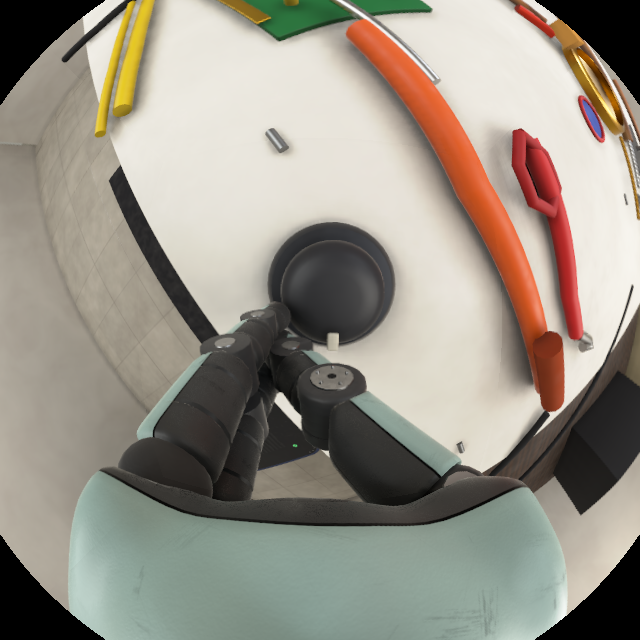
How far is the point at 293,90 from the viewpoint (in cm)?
13.7

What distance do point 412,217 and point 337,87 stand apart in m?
0.146

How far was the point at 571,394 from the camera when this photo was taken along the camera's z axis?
0.856 feet

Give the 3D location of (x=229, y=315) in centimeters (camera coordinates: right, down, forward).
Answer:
(-8.6, -0.4, 21.0)

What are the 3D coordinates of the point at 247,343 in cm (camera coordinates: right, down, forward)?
(-3.0, 1.0, 9.1)

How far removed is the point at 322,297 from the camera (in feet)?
0.514

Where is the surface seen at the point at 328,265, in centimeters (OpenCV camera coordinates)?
(0.6, -3.6, 15.0)

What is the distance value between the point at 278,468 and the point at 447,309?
5.478 ft

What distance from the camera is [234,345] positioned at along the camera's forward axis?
90mm

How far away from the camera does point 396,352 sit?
22.1 centimetres

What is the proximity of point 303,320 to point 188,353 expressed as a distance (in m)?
1.183

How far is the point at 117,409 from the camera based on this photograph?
104.7 cm

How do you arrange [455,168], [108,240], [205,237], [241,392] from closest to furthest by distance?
[241,392], [455,168], [205,237], [108,240]

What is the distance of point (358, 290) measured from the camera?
0.507ft

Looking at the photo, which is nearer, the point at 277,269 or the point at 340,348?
the point at 277,269

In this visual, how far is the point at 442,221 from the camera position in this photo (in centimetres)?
17.8

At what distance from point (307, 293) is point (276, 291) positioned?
4.2 cm

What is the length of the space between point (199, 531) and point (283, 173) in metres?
0.213

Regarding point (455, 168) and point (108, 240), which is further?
point (108, 240)

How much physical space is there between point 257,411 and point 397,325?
0.157m

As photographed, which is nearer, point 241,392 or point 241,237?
point 241,392

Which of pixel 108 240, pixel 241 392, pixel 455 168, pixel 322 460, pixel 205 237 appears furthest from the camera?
pixel 322 460

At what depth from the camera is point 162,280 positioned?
3.129ft
